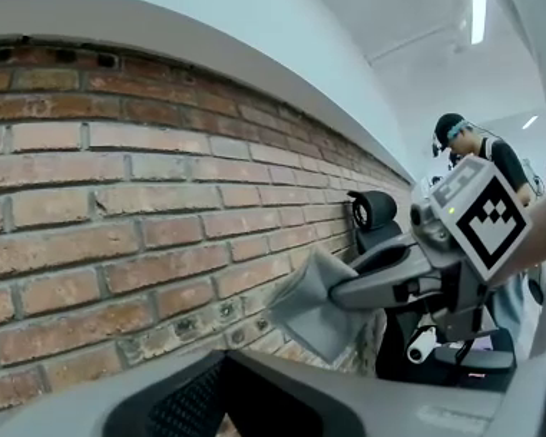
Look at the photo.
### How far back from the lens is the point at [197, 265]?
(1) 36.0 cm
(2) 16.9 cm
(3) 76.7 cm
(1) 36.0 cm

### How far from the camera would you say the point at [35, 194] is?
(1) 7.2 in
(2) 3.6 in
(1) 7.2 in

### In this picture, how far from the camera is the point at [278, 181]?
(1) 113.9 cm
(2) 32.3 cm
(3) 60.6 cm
(3) 60.6 cm

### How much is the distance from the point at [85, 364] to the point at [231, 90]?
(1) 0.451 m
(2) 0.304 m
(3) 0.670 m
(3) 0.670 m

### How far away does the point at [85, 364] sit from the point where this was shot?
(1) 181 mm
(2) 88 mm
(1) 181 mm

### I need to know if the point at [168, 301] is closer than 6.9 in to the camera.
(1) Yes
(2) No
(2) No

